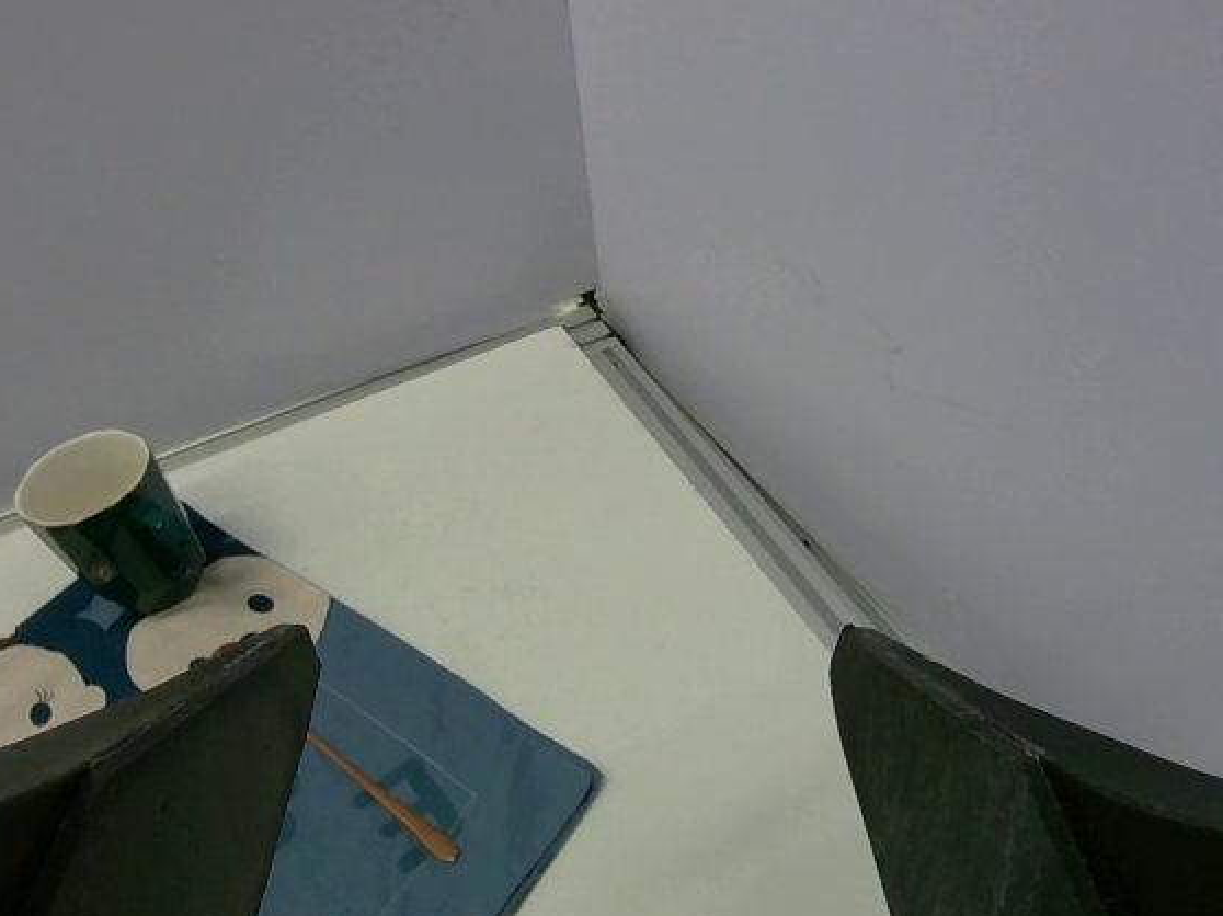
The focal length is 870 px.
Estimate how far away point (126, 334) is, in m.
0.66
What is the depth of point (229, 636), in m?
0.57
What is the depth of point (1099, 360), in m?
0.34
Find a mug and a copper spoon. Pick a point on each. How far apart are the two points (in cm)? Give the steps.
Mug: pixel (99, 502), depth ≈ 54.1 cm
Copper spoon: pixel (439, 844), depth ≈ 46.0 cm
Difference across the image ≈ 29.2 cm
Depth difference = 54.1 - 46.0 = 8.1 cm
Distance = √(difference across the image² + depth difference²) = √(29.2² + 8.1²) = 30.3 cm
